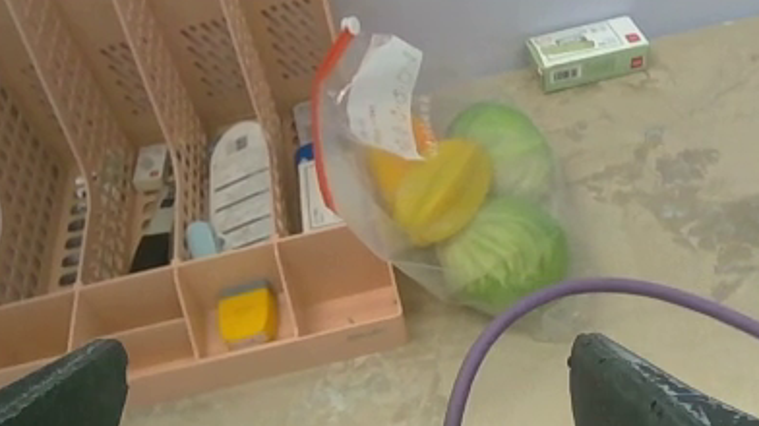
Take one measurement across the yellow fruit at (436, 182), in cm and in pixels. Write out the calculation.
True span ≈ 5.7 cm
Endpoints: (419, 161), (467, 222)
Span in the image = √((467 − 419)² + (222 − 161)²) = 78 px
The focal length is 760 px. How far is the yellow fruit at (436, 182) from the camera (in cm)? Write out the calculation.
Distance = focal length × true span ÷ span in the image = 760 × 5.7 ÷ 78 = 55.5 cm
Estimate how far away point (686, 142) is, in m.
0.700
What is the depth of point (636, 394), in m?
0.113
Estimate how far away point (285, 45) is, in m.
0.747
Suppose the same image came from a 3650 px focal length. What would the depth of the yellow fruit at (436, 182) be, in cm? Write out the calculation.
Distance = focal length × true span ÷ span in the image = 3650 × 5.7 ÷ 78 = 266.7 cm
